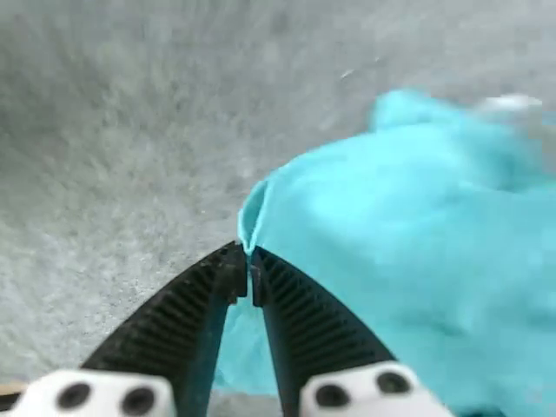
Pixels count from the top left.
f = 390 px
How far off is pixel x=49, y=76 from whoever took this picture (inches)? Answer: Around 5.9 in.
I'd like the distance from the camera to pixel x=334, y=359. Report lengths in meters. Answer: Close to 0.086 m.
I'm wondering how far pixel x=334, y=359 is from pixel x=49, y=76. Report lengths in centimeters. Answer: Around 14.4 cm.
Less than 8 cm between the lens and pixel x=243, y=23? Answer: no
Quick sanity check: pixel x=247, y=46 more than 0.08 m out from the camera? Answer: yes
